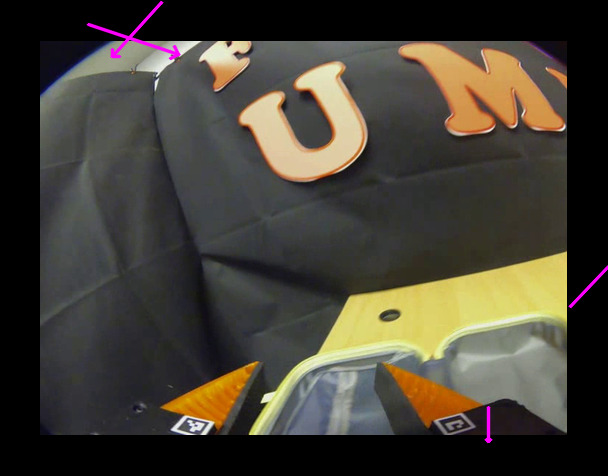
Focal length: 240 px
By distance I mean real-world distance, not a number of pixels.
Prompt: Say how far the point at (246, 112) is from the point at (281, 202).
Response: About 313 mm.

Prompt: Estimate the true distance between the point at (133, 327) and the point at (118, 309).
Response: About 71 mm.

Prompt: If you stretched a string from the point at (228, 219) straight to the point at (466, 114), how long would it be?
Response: About 732 mm.

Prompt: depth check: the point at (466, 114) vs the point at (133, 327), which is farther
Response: The point at (133, 327).

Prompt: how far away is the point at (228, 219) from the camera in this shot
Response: About 703 mm.

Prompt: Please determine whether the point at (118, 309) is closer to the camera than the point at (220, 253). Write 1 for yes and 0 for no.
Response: 1

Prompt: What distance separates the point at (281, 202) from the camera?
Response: About 635 mm.

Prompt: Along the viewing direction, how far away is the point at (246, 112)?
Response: About 543 mm.

